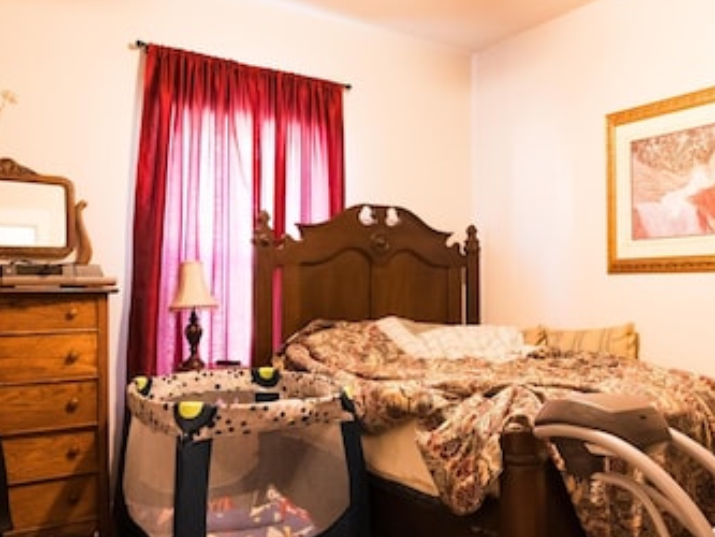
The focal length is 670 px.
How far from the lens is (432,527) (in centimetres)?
223

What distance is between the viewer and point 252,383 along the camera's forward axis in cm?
300

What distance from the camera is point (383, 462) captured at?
249cm

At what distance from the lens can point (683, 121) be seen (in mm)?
3263

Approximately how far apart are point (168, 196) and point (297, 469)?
1.60 meters

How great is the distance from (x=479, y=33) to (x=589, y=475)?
12.3ft

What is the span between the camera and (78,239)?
10.9ft

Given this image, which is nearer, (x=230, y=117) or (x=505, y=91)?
(x=230, y=117)

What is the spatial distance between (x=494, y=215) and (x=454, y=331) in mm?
1154

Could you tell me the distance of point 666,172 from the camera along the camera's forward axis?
334cm

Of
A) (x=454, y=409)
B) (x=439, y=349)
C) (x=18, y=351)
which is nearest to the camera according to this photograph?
(x=454, y=409)

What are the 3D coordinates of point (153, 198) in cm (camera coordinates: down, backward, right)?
(-33, -347, -98)

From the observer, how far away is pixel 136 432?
2669 mm

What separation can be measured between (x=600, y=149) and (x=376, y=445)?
87.2 inches

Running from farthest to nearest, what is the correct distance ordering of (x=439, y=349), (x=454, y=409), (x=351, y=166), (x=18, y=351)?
(x=351, y=166)
(x=439, y=349)
(x=18, y=351)
(x=454, y=409)

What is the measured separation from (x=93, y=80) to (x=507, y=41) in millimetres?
2497

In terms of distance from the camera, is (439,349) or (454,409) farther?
(439,349)

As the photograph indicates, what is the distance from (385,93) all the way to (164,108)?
4.61ft

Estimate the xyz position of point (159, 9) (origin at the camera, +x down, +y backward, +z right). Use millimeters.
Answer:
(-1292, -3618, -971)

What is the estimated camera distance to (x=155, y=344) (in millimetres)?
3375

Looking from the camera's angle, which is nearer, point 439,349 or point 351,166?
point 439,349

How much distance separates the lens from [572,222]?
12.7ft

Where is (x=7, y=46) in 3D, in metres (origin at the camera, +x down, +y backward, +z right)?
(-0.98, -3.26, -1.53)
